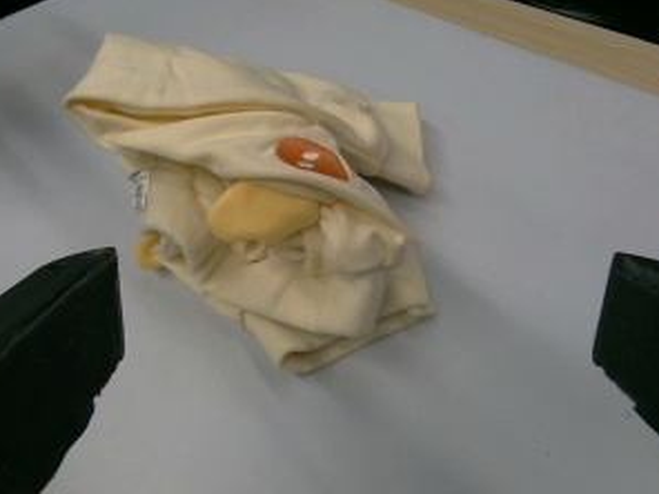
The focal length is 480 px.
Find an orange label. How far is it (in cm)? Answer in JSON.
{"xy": [308, 154], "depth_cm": 19.8}
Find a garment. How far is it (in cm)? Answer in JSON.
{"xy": [234, 132], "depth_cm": 19.5}
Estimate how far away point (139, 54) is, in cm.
21.8
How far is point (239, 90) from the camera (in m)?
0.20
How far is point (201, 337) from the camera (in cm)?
23.8
